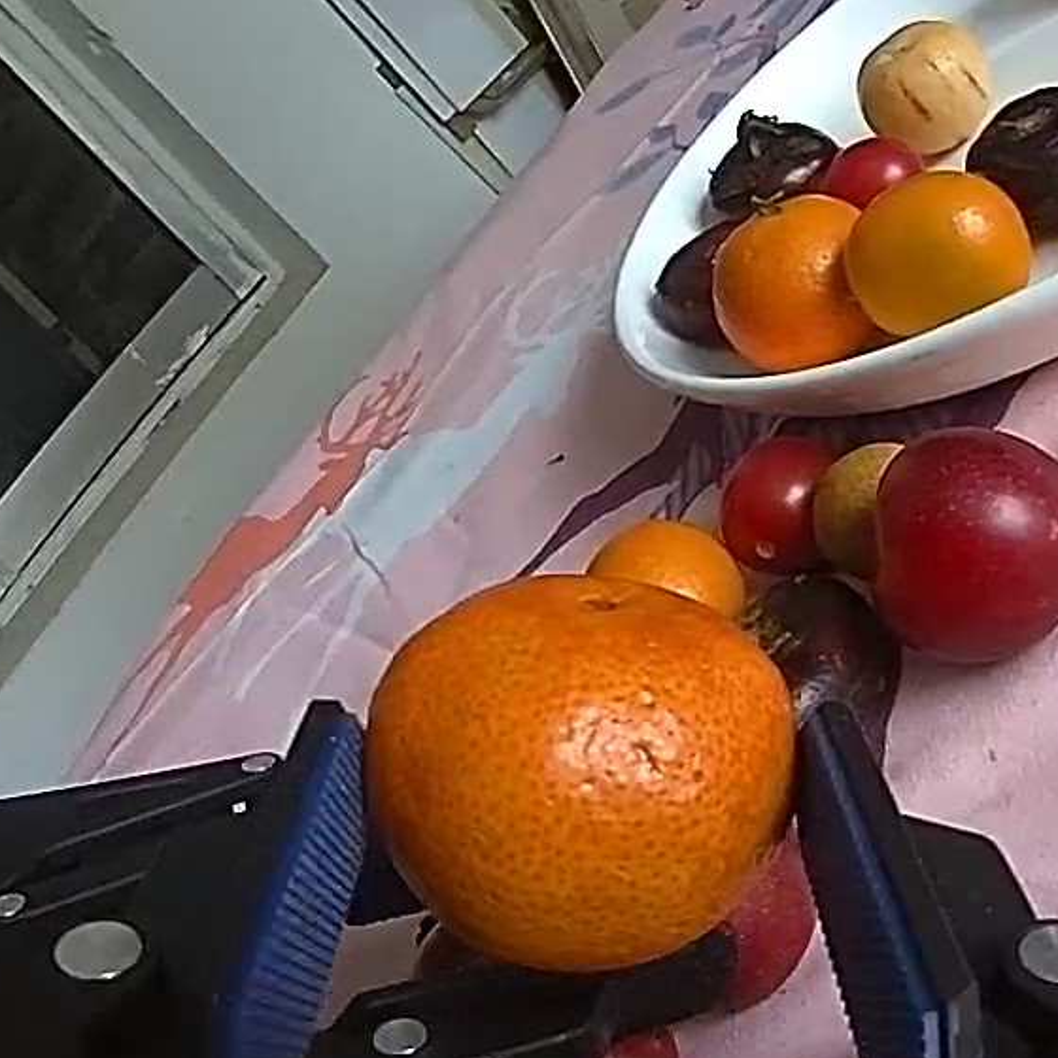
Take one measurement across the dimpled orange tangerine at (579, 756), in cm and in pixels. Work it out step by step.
True size ≈ 4.4 cm
Edges: (579, 577), (579, 972)
Apparent size = 972 - 577 = 395 px
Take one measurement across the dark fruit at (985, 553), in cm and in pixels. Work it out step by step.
True size ≈ 3.7 cm
Edges: (985, 429), (985, 660)
Apparent size = 660 - 429 = 231 px
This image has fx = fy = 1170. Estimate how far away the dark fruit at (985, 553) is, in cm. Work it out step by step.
Depth = focal length * true size / apparent size = 1170 * 3.7 / 231 = 18.7 cm
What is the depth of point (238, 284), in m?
1.540
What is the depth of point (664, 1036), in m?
0.166
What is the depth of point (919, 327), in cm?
24.4
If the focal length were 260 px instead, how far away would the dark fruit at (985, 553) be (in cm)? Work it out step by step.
Depth = focal length * true size / apparent size = 260 * 3.7 / 231 = 4.2 cm
